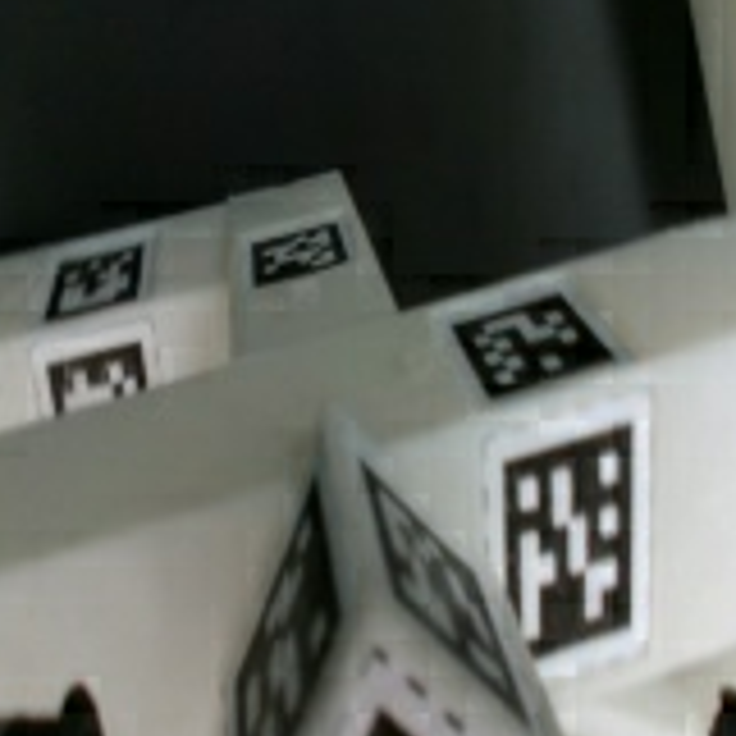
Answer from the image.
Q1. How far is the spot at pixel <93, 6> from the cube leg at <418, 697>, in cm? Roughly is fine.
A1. 14 cm

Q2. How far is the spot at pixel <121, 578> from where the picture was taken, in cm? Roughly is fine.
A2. 9 cm

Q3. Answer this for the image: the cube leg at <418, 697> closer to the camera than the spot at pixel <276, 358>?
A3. yes

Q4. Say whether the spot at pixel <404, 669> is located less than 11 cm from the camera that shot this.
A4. yes

